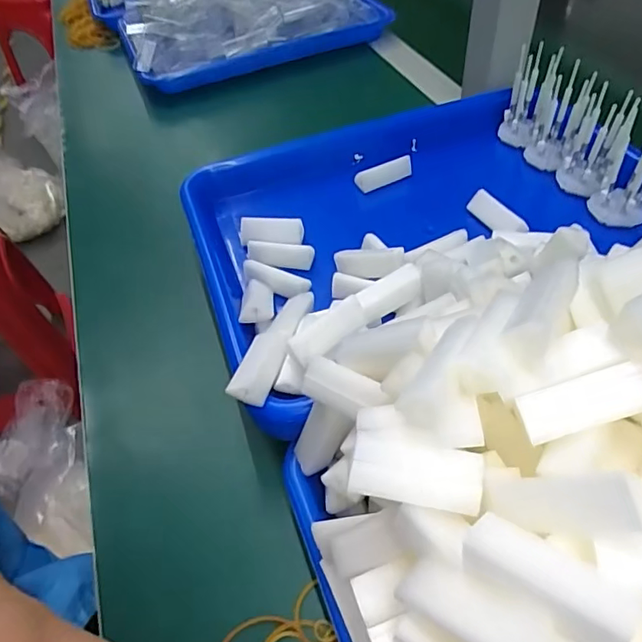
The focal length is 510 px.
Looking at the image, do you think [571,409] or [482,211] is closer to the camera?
[571,409]

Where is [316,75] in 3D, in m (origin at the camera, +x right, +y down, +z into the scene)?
(-0.006, -0.300, 0.627)

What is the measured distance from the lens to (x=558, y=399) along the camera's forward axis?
0.178 meters

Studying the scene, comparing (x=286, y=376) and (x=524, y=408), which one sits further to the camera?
(x=286, y=376)

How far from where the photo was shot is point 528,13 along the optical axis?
1.496 feet

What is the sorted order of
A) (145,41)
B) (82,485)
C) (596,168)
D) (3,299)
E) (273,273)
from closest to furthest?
(273,273) → (596,168) → (145,41) → (82,485) → (3,299)

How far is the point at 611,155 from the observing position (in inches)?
14.35

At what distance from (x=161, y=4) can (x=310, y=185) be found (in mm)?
426

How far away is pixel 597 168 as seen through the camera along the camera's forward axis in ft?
1.258

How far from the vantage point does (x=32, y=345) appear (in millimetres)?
1051

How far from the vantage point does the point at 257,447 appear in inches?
12.63

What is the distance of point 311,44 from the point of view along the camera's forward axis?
65.5 centimetres

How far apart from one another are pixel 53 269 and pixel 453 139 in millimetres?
1315

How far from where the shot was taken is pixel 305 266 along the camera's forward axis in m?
0.366

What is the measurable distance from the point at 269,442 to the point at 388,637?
6.13 inches

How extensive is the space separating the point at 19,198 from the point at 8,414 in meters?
0.893

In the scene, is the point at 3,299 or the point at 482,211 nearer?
the point at 482,211

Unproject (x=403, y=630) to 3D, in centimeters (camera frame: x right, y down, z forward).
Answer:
(2.6, 9.9, 16.5)

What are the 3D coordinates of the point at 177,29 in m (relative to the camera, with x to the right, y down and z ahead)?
(-0.176, -0.356, 0.627)

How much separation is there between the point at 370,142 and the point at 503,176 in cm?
11.9

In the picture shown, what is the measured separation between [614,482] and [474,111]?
1.285ft

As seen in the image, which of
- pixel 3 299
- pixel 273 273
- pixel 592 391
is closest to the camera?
pixel 592 391

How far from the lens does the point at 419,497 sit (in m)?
0.174
